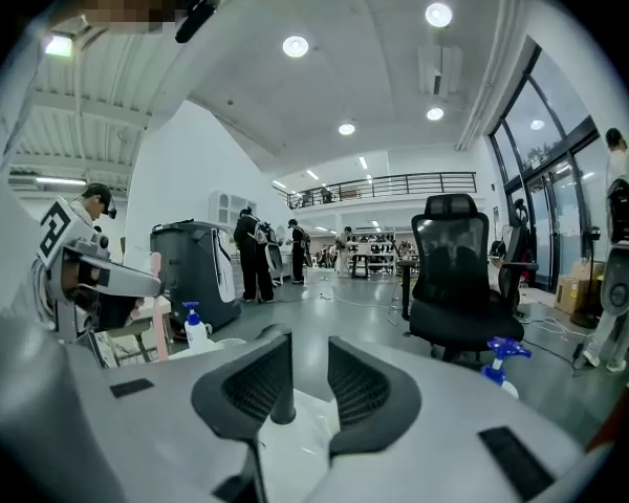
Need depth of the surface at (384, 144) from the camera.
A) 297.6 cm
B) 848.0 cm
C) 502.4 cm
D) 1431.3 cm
C
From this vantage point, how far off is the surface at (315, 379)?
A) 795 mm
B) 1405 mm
A
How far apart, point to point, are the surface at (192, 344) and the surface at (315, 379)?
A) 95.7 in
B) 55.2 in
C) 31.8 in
C
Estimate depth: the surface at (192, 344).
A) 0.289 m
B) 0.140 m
A
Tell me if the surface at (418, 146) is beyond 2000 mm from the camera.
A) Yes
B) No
A
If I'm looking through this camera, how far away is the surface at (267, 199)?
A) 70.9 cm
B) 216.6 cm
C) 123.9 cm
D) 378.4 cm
D
